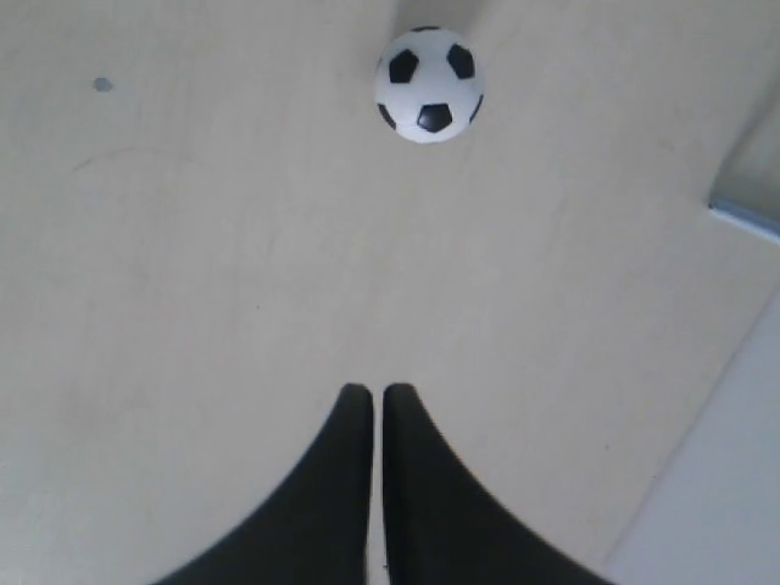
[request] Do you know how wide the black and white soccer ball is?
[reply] Looks like 1.3 in.
